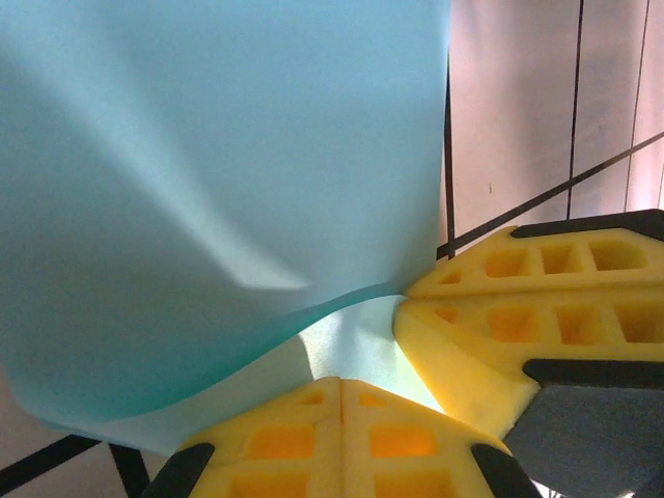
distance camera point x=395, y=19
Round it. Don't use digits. ten centimetres
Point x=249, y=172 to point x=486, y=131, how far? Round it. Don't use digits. nine centimetres
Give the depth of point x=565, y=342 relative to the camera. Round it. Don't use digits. nine centimetres
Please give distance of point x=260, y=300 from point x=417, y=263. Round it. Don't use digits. five centimetres
